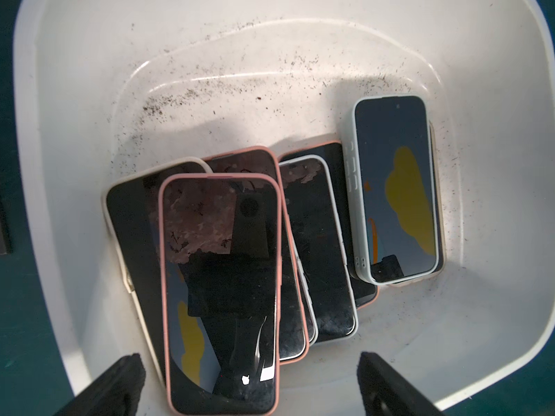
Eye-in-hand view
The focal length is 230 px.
Question: Out of the spot at pixel (x=177, y=384) and the spot at pixel (x=215, y=57), which one is the farther away?
Answer: spot at pixel (x=215, y=57)

Question: Need depth of the spot at pixel (x=414, y=61) from the camera. (in cm)
Answer: 24.2

Question: i need the depth for the spot at pixel (x=420, y=257)
(in cm)
Answer: 22.7

